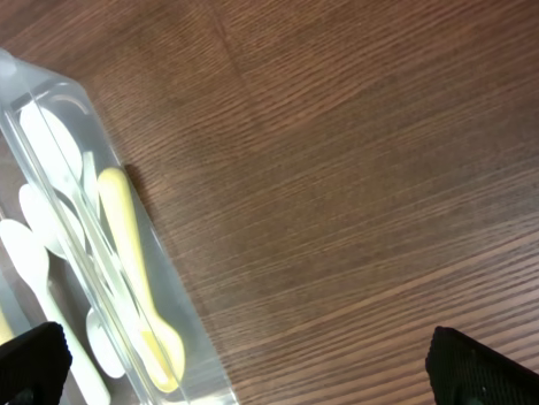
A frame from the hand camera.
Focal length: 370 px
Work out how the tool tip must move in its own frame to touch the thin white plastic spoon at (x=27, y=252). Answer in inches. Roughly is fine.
6 in to the left, 3 in down, 6 in forward
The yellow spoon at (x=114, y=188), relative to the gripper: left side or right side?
left
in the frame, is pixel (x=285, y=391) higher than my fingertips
no
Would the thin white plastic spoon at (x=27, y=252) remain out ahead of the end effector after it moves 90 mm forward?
yes
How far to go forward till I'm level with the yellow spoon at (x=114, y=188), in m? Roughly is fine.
0.16 m
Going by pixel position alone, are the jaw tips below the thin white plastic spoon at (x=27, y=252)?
yes
